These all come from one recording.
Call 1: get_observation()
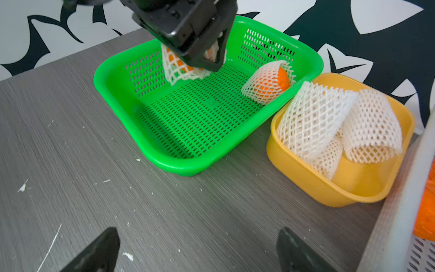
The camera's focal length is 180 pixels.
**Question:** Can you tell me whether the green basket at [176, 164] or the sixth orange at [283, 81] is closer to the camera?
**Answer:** green basket

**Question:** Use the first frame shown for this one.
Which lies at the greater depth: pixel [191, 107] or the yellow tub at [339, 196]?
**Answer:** pixel [191, 107]

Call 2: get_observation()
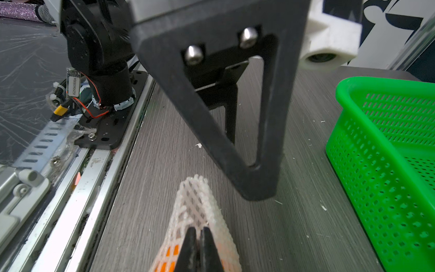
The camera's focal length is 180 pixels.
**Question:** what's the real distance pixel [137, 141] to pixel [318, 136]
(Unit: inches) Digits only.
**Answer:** 12.1

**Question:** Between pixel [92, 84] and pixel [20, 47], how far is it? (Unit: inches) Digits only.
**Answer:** 12.6

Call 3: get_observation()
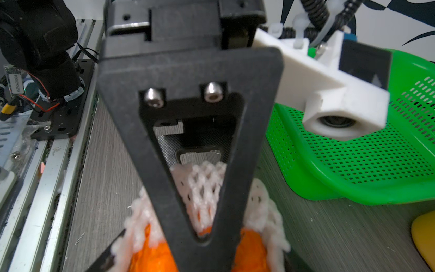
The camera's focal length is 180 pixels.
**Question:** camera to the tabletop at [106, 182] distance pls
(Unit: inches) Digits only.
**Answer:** 9.1

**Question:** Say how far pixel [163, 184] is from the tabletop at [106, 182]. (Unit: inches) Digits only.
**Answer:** 8.7

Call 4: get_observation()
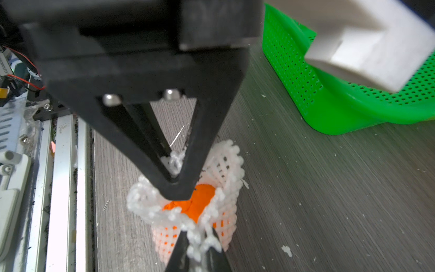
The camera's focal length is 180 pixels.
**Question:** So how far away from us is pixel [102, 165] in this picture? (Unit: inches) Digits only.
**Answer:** 8.6

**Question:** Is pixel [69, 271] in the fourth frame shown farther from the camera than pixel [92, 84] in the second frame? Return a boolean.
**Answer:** false

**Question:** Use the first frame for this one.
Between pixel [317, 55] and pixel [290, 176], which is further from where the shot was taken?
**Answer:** pixel [317, 55]

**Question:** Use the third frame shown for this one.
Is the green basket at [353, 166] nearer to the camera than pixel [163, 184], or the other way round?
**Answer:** pixel [163, 184]

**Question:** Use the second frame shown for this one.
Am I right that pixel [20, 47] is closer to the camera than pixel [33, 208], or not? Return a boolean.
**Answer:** false

